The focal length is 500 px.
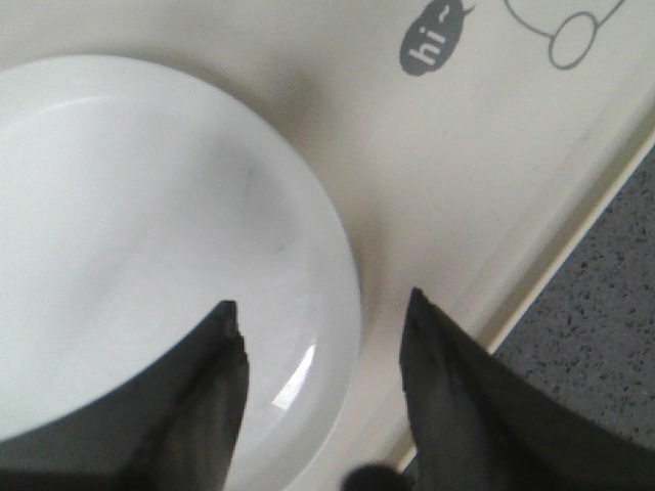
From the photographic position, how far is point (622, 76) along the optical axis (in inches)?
7.43

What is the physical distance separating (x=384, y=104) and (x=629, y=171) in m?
0.093

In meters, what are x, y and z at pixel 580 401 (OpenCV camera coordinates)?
(0.100, 0.071, 0.200)

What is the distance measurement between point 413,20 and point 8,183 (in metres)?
0.168

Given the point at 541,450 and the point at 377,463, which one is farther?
the point at 377,463

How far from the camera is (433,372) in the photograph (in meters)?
0.104

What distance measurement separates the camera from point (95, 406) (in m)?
0.076

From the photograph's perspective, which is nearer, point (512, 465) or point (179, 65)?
point (512, 465)

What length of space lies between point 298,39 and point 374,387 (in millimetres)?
139

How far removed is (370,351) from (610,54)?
0.144 m

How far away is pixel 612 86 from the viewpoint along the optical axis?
0.621ft

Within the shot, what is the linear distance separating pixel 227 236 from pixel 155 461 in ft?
0.442

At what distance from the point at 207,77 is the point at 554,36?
5.17 inches

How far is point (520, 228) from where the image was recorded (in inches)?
7.66

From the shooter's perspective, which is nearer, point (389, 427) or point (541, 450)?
point (541, 450)

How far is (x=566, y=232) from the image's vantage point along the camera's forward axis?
0.190m

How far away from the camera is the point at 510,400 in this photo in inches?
3.10

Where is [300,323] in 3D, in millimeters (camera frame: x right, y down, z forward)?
(-11, 40, 197)

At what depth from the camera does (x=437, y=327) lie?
0.106 m

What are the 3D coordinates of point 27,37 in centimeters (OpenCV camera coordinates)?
(-11.5, -7.1, 19.4)

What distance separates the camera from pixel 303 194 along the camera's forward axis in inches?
7.46
